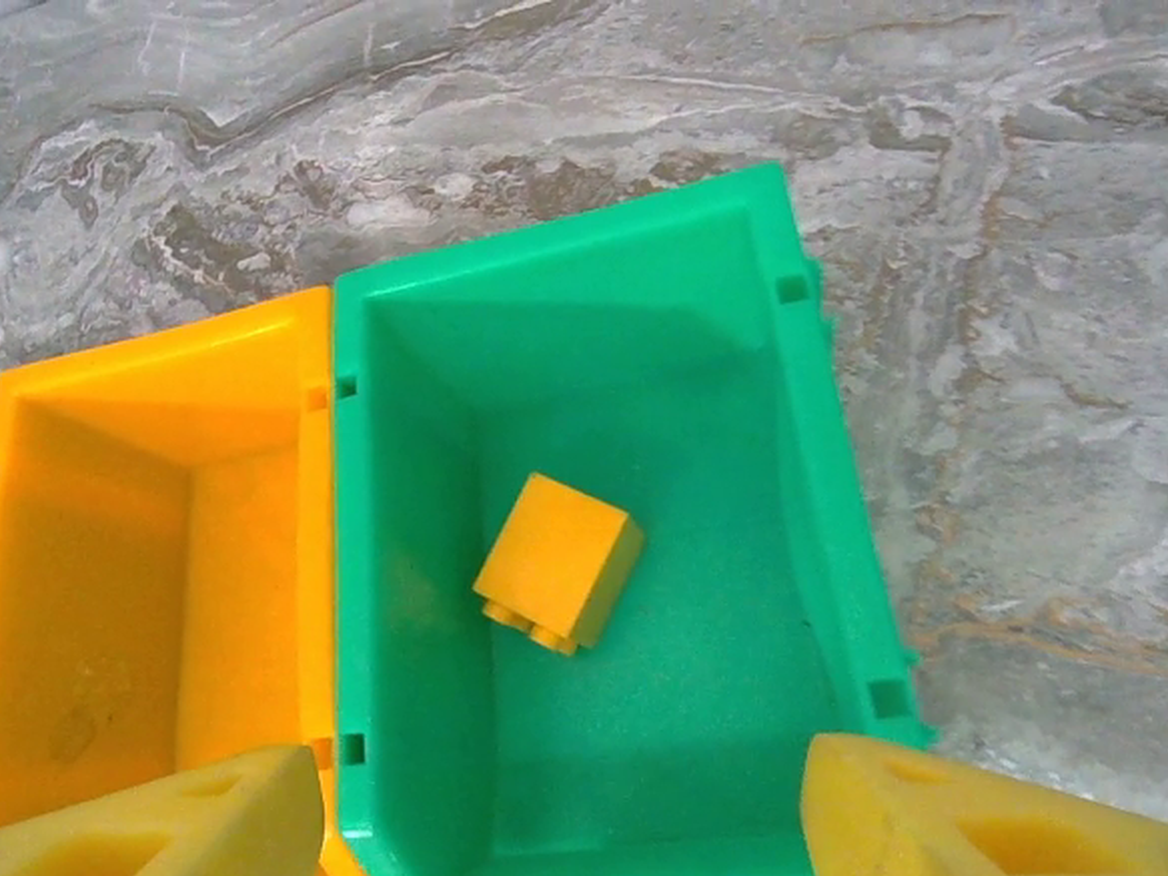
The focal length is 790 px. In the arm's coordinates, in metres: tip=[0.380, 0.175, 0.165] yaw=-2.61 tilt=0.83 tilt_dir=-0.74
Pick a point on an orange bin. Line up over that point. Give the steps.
Orange bin: at (143, 640)
Going straight down, the gripper lands at: (719, 765)
Offset right in the image: about -0.179 m
Offset up in the image: about 0.043 m
Image right, in the arm's axes = (cos(yaw), sin(yaw)) = (cos(-2.61), sin(-2.61)) = (-0.862, -0.507)
Image up, in the arm's axes = (-sin(yaw), cos(yaw)) = (0.507, -0.862)
Move = offset right * image right + offset up * image up = -0.179 * (-0.862, -0.507) + 0.043 * (0.507, -0.862) = (0.176, 0.054) m
New position = tip + move = (0.380, 0.175) + (0.176, 0.054) = (0.556, 0.229) m
Length of the move = sqrt(0.176^2 + 0.054^2) = 0.184 m
Lined up already (within 0.02 m)? 0.184 >= 0.02, so no
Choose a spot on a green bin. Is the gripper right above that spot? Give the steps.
Green bin: at (543, 802)
Going straight down, the gripper lands at: (719, 765)
Offset right in the image: about -0.052 m
Offset up in the image: about -0.009 m
Image right, in the arm's axes = (cos(yaw), sin(yaw)) = (cos(-2.61), sin(-2.61)) = (-0.862, -0.507)
Image up, in the arm's axes = (-sin(yaw), cos(yaw)) = (0.507, -0.862)
Move = offset right * image right + offset up * image up = -0.052 * (-0.862, -0.507) + (-0.009) * (0.507, -0.862) = (0.040, 0.034) m
New position = tip + move = (0.380, 0.175) + (0.040, 0.034) = (0.420, 0.209) m
Length of the move = sqrt(0.040^2 + 0.034^2) = 0.052 m
Lined up (within 0.02 m)? 0.052 >= 0.02, so no
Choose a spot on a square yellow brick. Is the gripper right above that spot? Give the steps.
Square yellow brick: at (553, 576)
Going straight down, the gripper lands at: (719, 765)
Offset right in the image: about -0.036 m
Offset up in the image: about 0.051 m
Image right, in the arm's axes = (cos(yaw), sin(yaw)) = (cos(-2.61), sin(-2.61)) = (-0.862, -0.507)
Image up, in the arm's axes = (-sin(yaw), cos(yaw)) = (0.507, -0.862)
Move = offset right * image right + offset up * image up = -0.036 * (-0.862, -0.507) + 0.051 * (0.507, -0.862) = (0.057, -0.026) m
New position = tip + move = (0.380, 0.175) + (0.057, -0.026) = (0.437, 0.149) m
Length of the move = sqrt(0.057^2 + (-0.026)^2) = 0.063 m
Lined up (within 0.02 m)? 0.063 >= 0.02, so no
